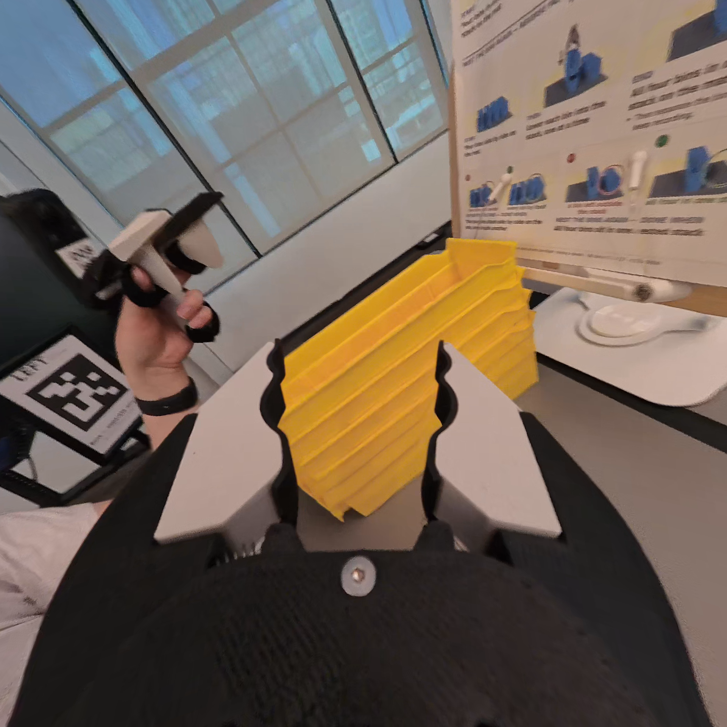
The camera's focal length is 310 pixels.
Q: Could you check which is nearer to the camera, the stand at (x=629, y=327) or the grey table at (x=629, y=491)?
A: grey table
Q: Which has more distance from the camera: the point at (x=416, y=283) or the point at (x=244, y=362)?
A: point at (x=244, y=362)
Q: The point at (x=485, y=112) and the point at (x=539, y=437): which of them is farther from the lens?
A: point at (x=485, y=112)
Q: For this image, determine the depth of the point at (x=239, y=31). (in m)
A: 2.199
Q: how far is the grey table at (x=629, y=491) from the stand at (x=629, y=327) in real life
(in m)
A: 0.197
